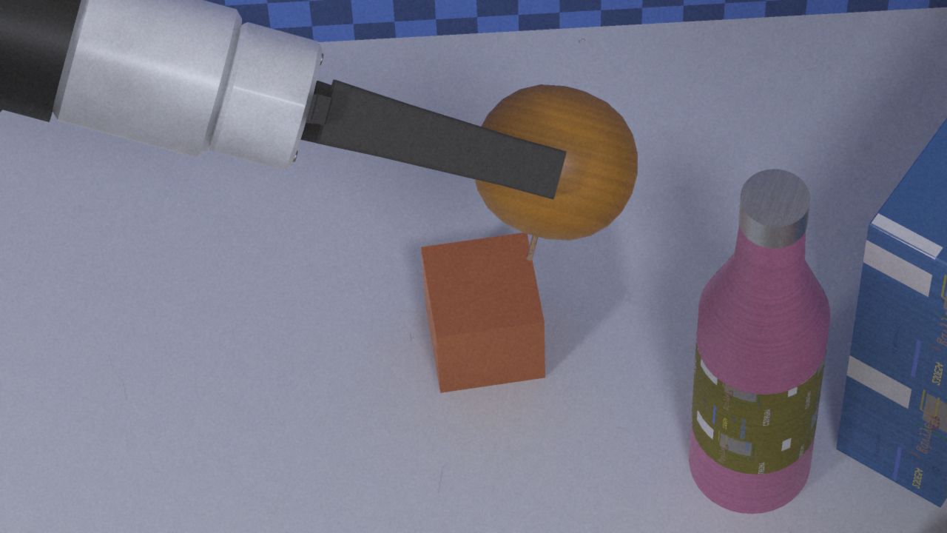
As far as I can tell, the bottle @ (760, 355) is 1.39 meters from the camera.
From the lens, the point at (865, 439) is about 1.50 meters away.
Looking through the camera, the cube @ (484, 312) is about 1.51 meters away.
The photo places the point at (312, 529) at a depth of 1.51 meters.
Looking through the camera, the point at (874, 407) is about 1.47 meters away.
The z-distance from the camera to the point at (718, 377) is 1.41 meters.
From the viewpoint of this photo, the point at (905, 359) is 1.42 meters away.
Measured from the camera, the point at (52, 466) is 1.53 meters away.
